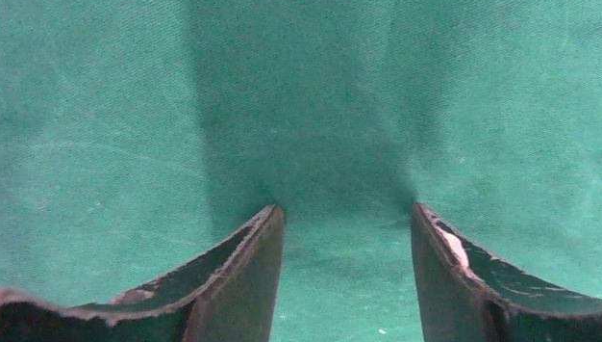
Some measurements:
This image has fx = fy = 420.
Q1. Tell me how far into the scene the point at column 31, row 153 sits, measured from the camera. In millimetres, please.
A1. 148 mm

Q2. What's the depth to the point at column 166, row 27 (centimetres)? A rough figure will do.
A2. 13 cm

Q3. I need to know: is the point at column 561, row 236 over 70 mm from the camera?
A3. Yes

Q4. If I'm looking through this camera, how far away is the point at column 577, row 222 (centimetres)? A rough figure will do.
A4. 15 cm

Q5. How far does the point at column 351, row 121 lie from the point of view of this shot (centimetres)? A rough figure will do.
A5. 14 cm

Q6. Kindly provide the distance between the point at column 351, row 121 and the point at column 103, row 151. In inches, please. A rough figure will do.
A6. 3 in

